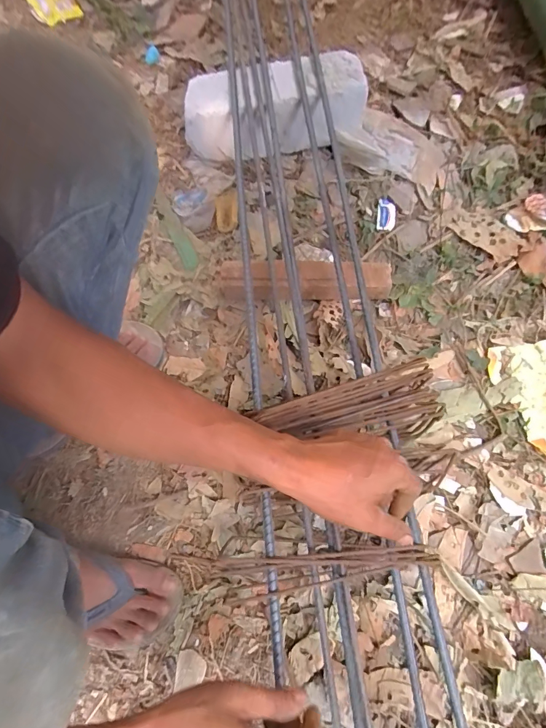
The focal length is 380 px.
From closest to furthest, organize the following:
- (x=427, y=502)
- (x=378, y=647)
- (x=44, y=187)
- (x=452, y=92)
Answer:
(x=44, y=187) < (x=378, y=647) < (x=427, y=502) < (x=452, y=92)

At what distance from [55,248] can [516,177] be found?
0.817m

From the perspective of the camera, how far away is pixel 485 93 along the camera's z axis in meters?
0.851

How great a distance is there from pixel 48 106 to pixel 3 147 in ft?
0.138

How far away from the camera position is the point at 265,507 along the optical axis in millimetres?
416

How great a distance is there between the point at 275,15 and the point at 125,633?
4.170ft

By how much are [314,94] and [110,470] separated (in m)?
0.721

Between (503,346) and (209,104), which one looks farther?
(209,104)

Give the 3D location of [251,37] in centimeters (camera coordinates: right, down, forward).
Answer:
(-4.1, -64.1, 89.9)

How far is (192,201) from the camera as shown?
2.444 ft

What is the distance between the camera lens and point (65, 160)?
0.291 meters

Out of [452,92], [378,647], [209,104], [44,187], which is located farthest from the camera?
[452,92]

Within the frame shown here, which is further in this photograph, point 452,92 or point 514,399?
point 452,92

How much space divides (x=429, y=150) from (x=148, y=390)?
759 mm

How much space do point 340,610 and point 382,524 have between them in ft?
0.448

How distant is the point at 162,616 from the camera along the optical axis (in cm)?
43.7

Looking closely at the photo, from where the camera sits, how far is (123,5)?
1.070 metres

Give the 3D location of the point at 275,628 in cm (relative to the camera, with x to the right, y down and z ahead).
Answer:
(0.3, 28.7, 36.0)

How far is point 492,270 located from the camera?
682mm

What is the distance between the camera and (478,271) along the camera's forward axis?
0.681 m

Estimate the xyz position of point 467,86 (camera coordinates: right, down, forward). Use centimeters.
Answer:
(40.2, -54.4, 86.9)

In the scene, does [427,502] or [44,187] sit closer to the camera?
[44,187]

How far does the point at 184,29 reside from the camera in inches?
40.22
